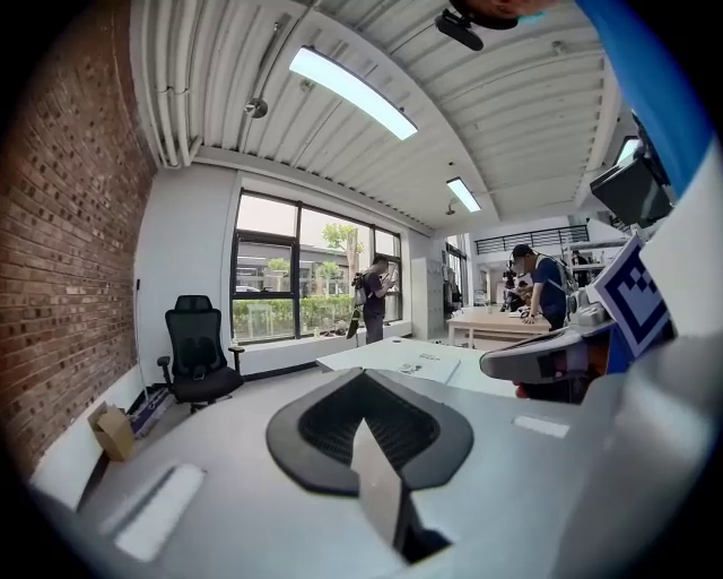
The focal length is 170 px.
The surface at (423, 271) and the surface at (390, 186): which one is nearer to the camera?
the surface at (390, 186)
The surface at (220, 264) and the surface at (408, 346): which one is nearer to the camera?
the surface at (408, 346)
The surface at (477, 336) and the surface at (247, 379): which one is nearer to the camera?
the surface at (247, 379)
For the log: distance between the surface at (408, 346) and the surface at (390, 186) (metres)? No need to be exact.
approx. 2.7 m
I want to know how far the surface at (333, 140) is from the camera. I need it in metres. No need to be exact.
approx. 1.7 m
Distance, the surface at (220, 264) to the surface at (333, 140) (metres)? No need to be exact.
approx. 2.0 m
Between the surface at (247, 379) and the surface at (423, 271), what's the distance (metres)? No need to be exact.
approx. 3.7 m
